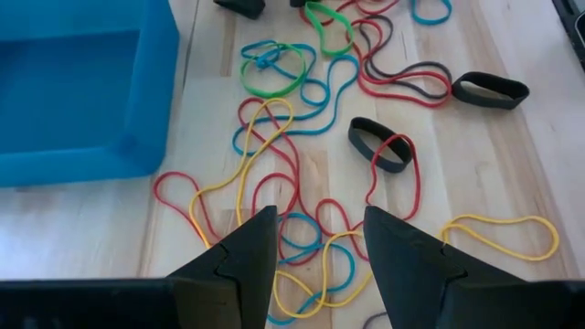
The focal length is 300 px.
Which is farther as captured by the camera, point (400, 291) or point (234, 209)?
point (234, 209)

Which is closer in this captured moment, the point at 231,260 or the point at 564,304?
the point at 564,304

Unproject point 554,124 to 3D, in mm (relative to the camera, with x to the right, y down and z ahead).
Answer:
(214, -35, 241)

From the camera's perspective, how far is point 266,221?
89 millimetres

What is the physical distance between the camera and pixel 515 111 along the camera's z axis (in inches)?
9.74

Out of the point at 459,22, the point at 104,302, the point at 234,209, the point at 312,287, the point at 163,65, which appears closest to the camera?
the point at 104,302

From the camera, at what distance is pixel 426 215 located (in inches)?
8.65

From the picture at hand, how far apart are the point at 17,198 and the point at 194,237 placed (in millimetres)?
157

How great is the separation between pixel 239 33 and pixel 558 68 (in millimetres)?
297

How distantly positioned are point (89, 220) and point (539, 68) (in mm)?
405

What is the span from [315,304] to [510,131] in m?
0.209

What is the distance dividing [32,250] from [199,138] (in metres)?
0.152

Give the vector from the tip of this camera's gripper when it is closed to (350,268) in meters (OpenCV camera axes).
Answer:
(0.029, 0.052, 0.098)

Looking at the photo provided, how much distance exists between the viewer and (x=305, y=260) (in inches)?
8.33

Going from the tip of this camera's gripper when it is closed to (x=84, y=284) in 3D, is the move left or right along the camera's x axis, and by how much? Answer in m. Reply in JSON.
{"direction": "left", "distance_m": 0.035}

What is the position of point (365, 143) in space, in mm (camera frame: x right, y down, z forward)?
(54, -18, 227)

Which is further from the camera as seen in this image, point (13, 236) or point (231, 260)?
point (13, 236)

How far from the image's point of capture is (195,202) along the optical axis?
0.233 meters

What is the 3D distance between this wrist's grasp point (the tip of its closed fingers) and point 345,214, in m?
0.117

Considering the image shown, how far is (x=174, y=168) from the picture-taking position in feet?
0.804

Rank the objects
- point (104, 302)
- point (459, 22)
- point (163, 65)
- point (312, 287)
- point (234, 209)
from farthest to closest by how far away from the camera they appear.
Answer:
point (459, 22), point (163, 65), point (234, 209), point (312, 287), point (104, 302)

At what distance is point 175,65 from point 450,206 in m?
0.272

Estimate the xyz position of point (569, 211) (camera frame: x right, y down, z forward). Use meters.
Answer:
(0.201, 0.033, 0.215)

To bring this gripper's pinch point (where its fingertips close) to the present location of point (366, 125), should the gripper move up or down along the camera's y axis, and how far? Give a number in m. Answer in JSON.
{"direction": "up", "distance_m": 0.053}

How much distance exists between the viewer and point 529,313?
0.040 metres

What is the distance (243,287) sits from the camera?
0.060m

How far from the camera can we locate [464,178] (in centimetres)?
22.9
